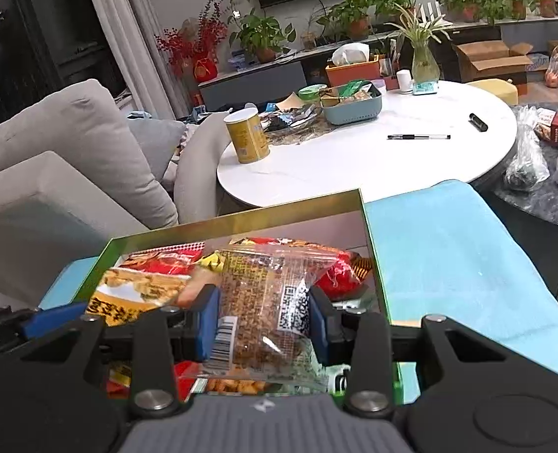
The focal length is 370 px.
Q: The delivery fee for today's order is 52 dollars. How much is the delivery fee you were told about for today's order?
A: The delivery fee is 52 dollars.
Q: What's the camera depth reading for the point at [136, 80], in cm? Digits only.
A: 202.6
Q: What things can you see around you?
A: Packaged snacks, a box, tables, a sofa, potted plants, a vase, a can, a marker and a cardboard box
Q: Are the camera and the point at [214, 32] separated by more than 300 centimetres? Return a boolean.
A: false
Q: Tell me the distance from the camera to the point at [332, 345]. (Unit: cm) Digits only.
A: 9.5
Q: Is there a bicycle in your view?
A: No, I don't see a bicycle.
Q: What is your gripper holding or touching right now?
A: A clear plastic package of brown food
